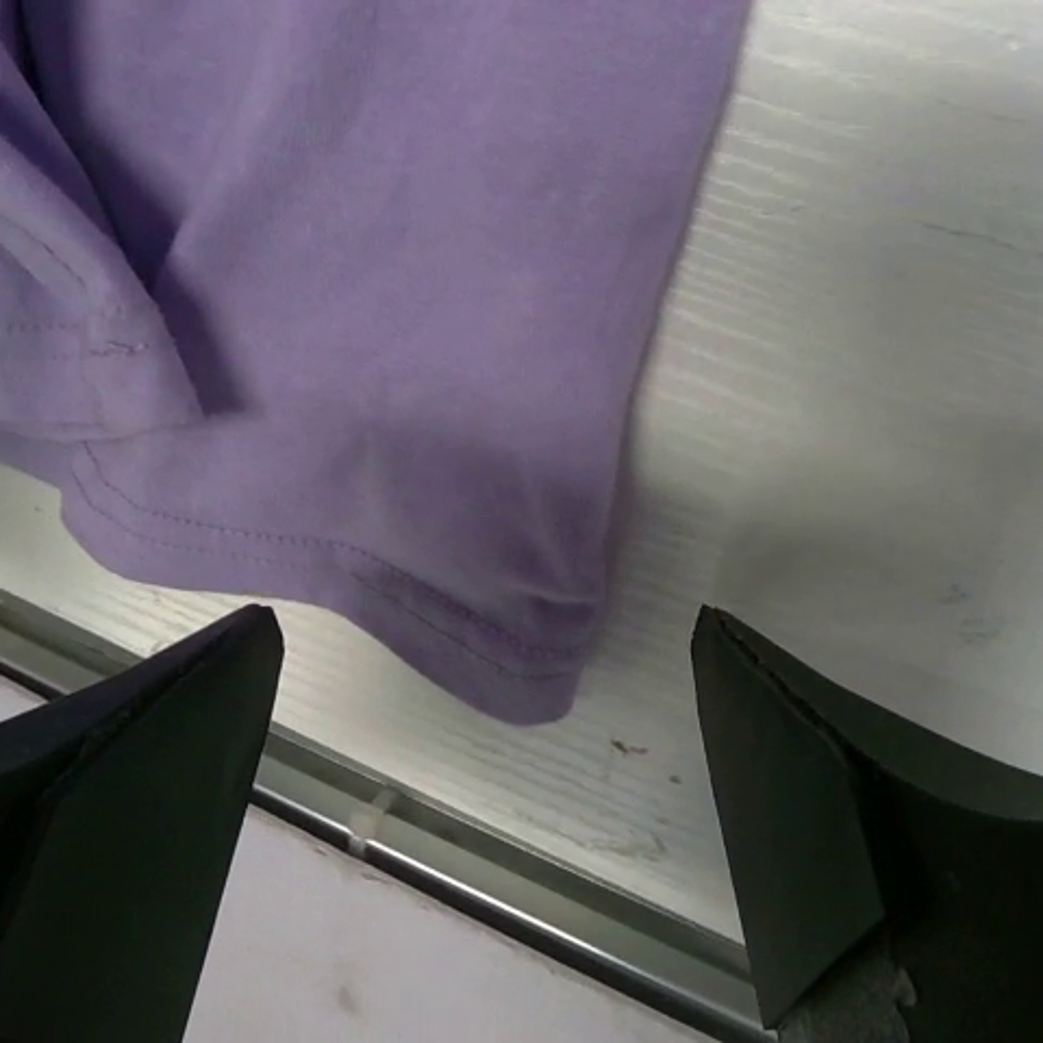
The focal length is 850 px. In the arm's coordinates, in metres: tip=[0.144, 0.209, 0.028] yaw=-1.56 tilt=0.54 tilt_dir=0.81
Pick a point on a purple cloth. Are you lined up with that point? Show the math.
Purple cloth: pixel (383, 227)
Going straight down, the gripper lands at: (510, 598)
Offset right in the image: about -0.026 m
Offset up in the image: about 0.063 m
Image right, in the arm's axes = (cos(yaw), sin(yaw)) = (cos(-1.56), sin(-1.56)) = (0.011, -1.000)
Image up, in the arm's axes = (-sin(yaw), cos(yaw)) = (1.000, 0.011)
Move = offset right * image right + offset up * image up = -0.026 * (0.011, -1.000) + 0.063 * (1.000, 0.011) = (0.063, 0.027) m
Goal = tip + move = (0.144, 0.209) + (0.063, 0.027) = (0.207, 0.236) m
Distance to move = sqrt(0.063^2 + 0.027^2) = 0.069 m
Lined up (within 0.02 m)? 0.069 >= 0.02, so no
